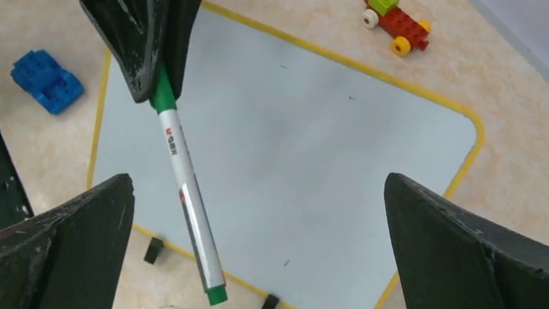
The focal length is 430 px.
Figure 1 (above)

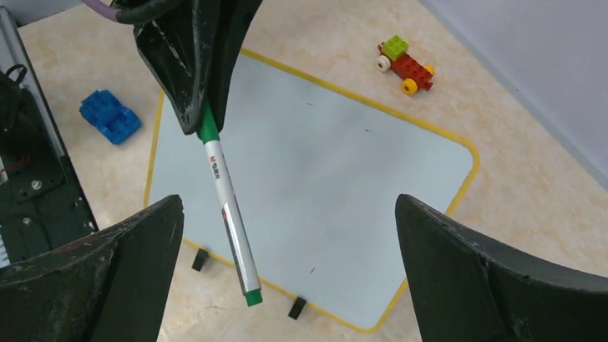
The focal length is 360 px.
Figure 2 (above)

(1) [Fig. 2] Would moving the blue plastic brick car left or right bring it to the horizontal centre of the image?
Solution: right
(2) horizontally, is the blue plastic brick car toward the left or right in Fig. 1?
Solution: left
